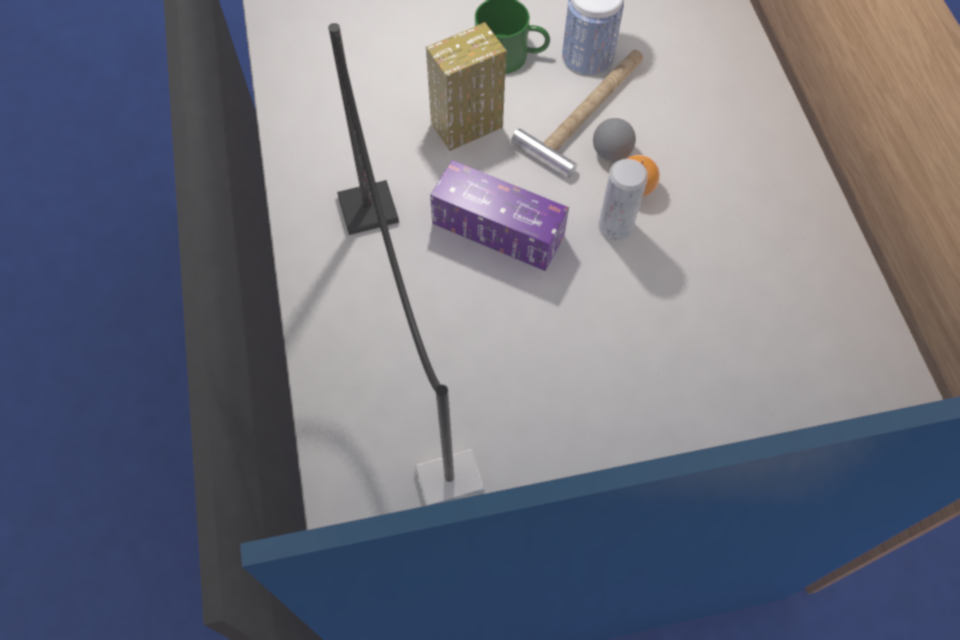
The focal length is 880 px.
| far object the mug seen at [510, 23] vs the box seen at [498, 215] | mug |
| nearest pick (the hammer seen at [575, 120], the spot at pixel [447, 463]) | spot at pixel [447, 463] |
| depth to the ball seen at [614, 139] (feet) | 4.4 |
